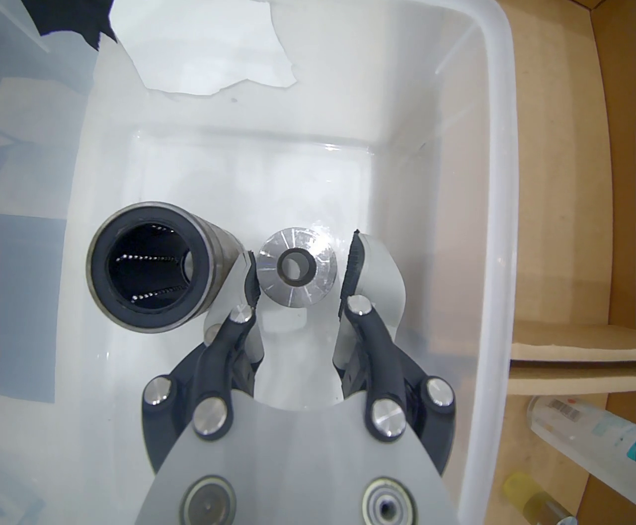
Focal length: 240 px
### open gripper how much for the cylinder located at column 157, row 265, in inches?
2.1 in.

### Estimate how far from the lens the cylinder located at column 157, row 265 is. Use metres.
0.122 m.

